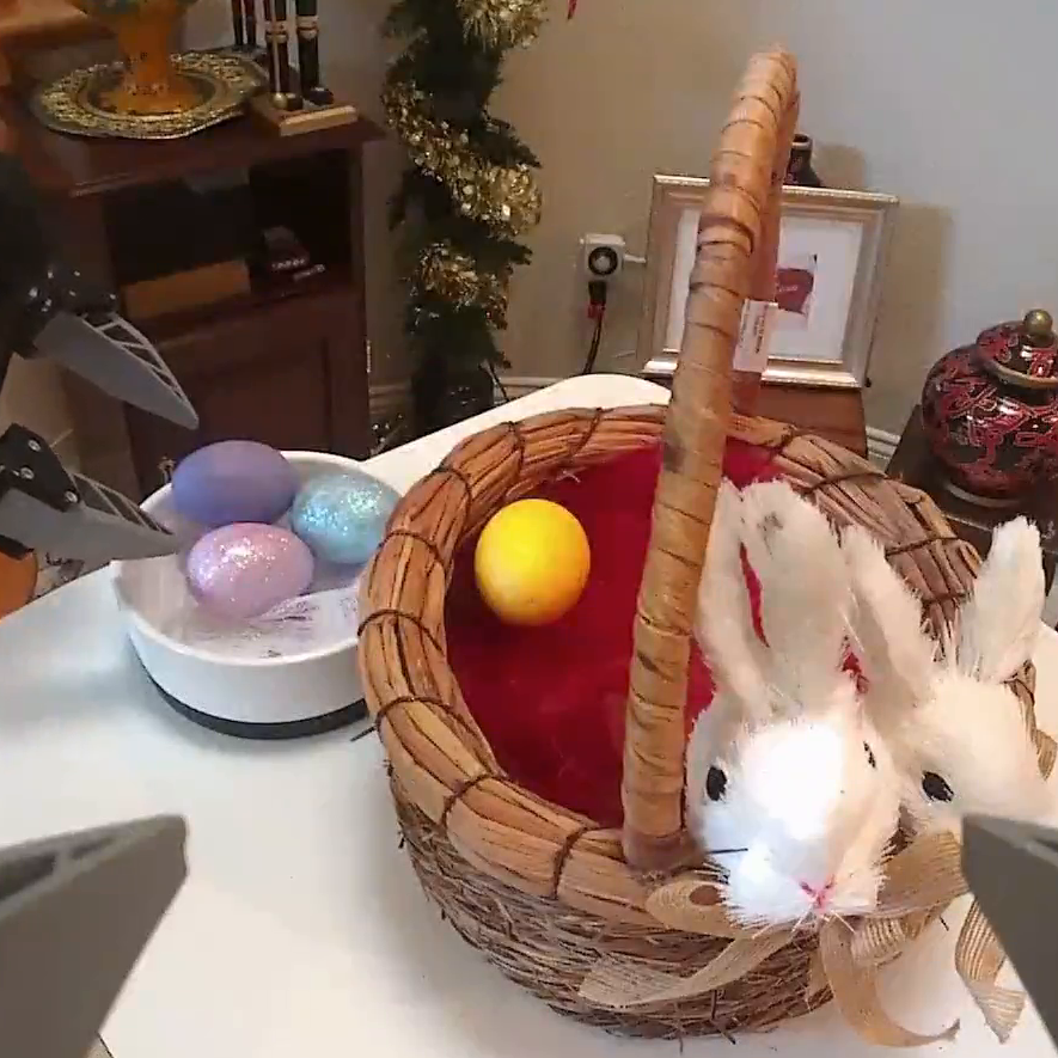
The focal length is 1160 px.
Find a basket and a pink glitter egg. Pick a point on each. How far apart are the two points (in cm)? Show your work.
Basket: pixel (549, 888), depth ≈ 31.2 cm
Pink glitter egg: pixel (240, 568), depth ≈ 49.1 cm
Offset across the image ≈ 15.7 cm
Depth offset = 49.1 − 31.2 = 17.9 cm
Total distance = √(offset across the image² + depth offset²) = √(15.7² + 17.9²) = 23.8 cm
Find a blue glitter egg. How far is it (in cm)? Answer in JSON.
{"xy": [336, 509], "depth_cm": 51.3}
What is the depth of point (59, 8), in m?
1.25
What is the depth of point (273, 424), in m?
1.36
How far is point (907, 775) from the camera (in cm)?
30.4
